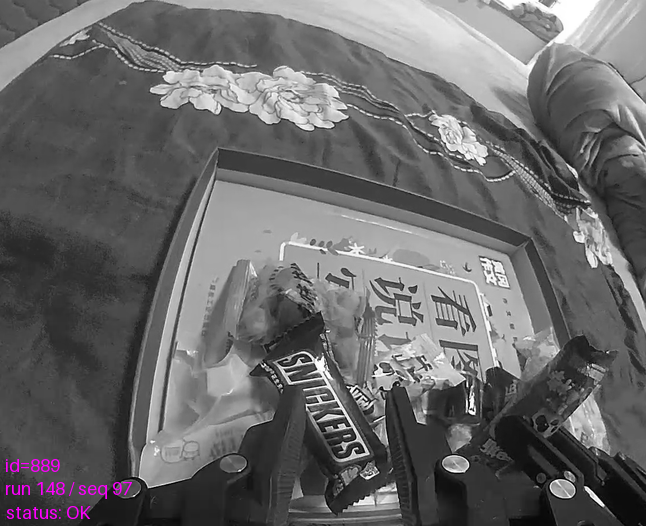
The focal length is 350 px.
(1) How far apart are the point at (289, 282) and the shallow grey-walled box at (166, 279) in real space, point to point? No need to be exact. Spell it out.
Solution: Seven centimetres
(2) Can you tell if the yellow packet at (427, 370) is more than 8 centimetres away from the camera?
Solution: Yep
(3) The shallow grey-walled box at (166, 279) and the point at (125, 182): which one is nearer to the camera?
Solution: The shallow grey-walled box at (166, 279)
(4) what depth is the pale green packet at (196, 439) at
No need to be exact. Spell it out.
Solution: Thirteen centimetres
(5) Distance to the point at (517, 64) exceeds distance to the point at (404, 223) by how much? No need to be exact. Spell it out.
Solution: Eighty-seven centimetres
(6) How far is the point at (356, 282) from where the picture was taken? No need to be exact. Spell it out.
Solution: Twenty-four centimetres
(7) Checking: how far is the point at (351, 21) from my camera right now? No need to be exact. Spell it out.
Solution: Sixty-four centimetres
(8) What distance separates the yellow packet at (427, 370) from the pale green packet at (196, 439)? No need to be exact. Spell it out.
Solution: Thirteen centimetres
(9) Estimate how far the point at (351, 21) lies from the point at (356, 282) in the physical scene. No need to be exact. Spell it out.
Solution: Sixty-seven centimetres
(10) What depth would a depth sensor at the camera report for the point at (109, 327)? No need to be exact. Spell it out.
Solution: Seventeen centimetres
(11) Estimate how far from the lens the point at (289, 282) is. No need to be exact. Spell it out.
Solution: Eighteen centimetres
